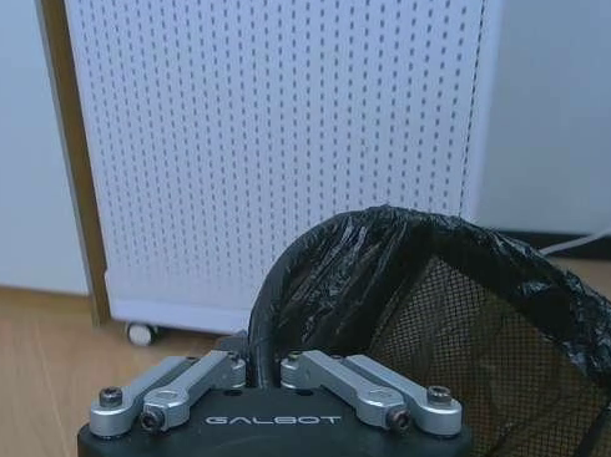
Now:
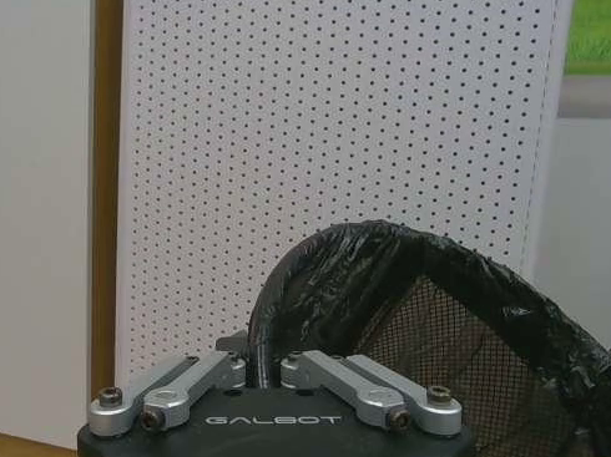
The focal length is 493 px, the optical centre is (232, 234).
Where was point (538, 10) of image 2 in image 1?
out of view
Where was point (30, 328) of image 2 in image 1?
[19, 187]
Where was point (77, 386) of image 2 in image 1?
[71, 236]
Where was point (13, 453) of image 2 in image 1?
[31, 305]
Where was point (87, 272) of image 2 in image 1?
[59, 124]
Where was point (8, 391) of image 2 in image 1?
[12, 249]
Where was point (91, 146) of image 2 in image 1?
out of view
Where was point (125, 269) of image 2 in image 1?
[91, 116]
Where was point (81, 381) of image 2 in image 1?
[73, 231]
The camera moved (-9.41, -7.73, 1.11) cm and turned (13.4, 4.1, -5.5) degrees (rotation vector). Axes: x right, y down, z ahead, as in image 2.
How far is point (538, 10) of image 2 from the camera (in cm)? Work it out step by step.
Same point in image 1: out of view, so can't triangulate
Depth by eye ≈ 54.0 cm
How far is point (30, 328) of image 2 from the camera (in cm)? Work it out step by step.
Same point in image 1: (19, 187)
Lens distortion: small
With the camera's turn undone = (19, 187) rotated by (-13.4, -4.1, 5.5) degrees = (-24, 280)
Disparity in x = -24 - 30 = -54 px
Pixels from centre = -24 - 232 = -256 px
Depth = (focal length · move right - pixels from centre · move ahead) / disparity = (493 · (-9.41) - (-256) · 1.11) / (-54) = (-4639.13 - (-284.16)) / (-54) = -4354.97 / (-54) = 80.6 cm
